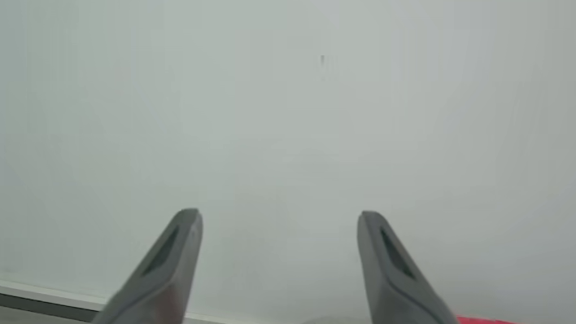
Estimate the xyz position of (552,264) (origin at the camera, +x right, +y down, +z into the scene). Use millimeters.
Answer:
(448, 173, 654)

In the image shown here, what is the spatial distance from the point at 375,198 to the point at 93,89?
0.464m

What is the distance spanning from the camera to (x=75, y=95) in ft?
1.997

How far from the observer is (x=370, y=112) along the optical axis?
23.00 inches

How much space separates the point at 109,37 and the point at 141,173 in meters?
0.211

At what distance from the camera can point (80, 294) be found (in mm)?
769

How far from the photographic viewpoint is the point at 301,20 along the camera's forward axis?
54.4cm

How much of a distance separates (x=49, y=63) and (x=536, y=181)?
2.468ft

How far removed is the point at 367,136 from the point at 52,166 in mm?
518

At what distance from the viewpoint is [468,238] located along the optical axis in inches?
25.67

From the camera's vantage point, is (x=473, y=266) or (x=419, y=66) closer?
(x=419, y=66)

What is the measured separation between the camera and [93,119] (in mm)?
621

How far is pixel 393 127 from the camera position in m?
0.589

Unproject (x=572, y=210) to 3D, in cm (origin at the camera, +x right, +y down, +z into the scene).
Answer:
(44.7, 7.6, 61.3)

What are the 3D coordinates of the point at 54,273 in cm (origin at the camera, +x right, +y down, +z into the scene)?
(-46.2, 21.9, 75.3)

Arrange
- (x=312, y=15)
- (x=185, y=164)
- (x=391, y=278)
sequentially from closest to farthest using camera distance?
1. (x=391, y=278)
2. (x=312, y=15)
3. (x=185, y=164)

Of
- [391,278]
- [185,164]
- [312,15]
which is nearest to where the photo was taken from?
[391,278]

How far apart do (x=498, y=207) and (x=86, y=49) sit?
668 millimetres

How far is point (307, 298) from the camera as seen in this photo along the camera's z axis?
0.730 meters

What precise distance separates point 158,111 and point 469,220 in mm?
522

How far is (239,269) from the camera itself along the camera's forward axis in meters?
0.714

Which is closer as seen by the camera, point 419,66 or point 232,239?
point 419,66

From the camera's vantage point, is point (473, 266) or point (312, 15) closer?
point (312, 15)
